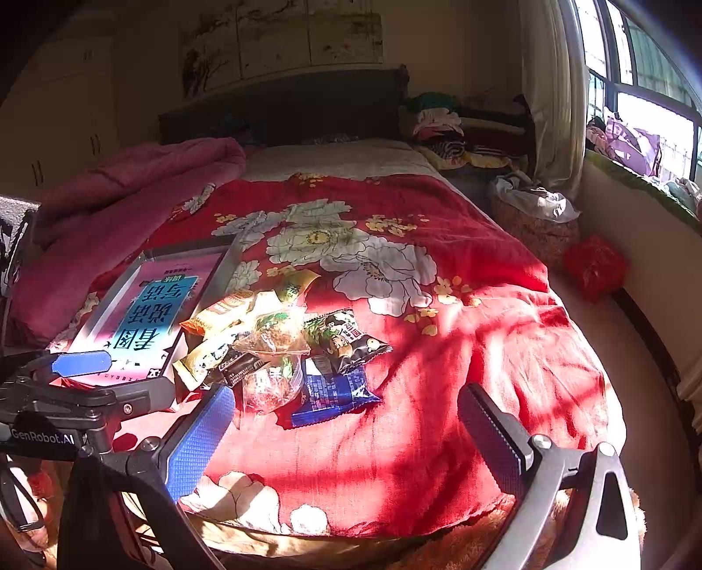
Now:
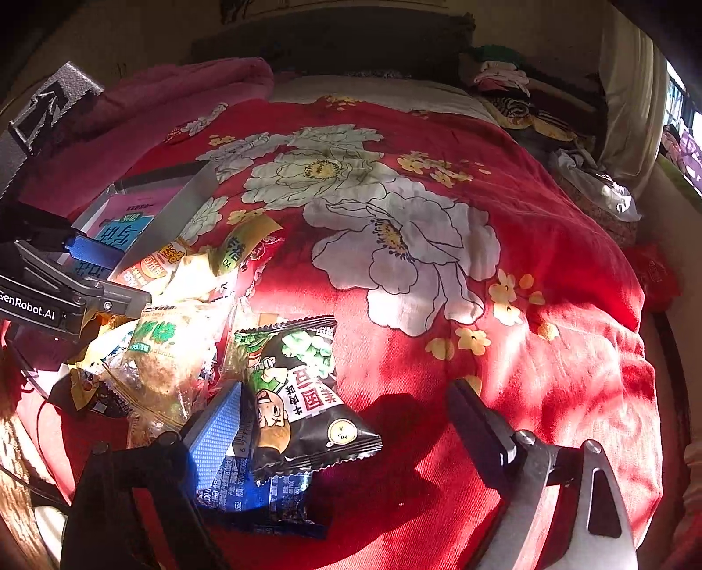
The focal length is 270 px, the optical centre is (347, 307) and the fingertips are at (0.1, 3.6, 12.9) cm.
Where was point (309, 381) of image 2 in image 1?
[352, 326]
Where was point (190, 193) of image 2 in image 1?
[230, 259]
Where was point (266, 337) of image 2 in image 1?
[328, 316]
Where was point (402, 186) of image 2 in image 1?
[374, 241]
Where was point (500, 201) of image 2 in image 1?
[435, 238]
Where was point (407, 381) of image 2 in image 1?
[398, 334]
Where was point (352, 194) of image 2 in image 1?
[346, 250]
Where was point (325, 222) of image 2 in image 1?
[335, 268]
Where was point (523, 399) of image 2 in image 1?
[462, 331]
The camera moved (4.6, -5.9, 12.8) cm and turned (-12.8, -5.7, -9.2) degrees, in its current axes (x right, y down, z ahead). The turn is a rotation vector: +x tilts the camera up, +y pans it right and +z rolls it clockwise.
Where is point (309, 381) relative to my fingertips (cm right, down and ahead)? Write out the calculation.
Same point in image 1: (352, 326)
Lens distortion: small
Corrected for the turn = (352, 326) rotated by (12.8, 5.7, 9.2) degrees = (381, 268)
Shift in y = 268 - 381 = -113 px
Pixels from centre = 268 - 307 = -39 px
Depth = (focal length * move down - pixels from centre * move ahead) / shift = (270 * (-5.9) - (-39) * 12.8) / (-113) = (-1593 - (-499.2)) / (-113) = -1093.8 / (-113) = 9.7 cm
Right of the camera = (x - centre x) * depth / focal length = (309 - 347) * 9.7 / 270 = -1.4 cm
Down from the camera = (y - centre y) * depth / focal length = (381 - 307) * 9.7 / 270 = 2.7 cm
From the fingertips = (right, down, depth) - fingertips = (-1.4, 2.7, 9.7) - (0.1, 3.6, 12.9) = (-1.5, -0.9, -3.2) cm
Between the fingers? maybe
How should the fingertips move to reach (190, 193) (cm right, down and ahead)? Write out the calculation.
Same point in image 1: (230, 259)
Lens distortion: too large to triangulate
Depth: about 22.7 cm
Right of the camera: about -16.3 cm
Down from the camera: about -11.8 cm
From the fingertips = (right, down, depth) - fingertips = (-16.3, -11.8, 22.7) - (0.1, 3.6, 12.9) = (-16.4, -15.4, 9.8) cm
Between the fingers? no
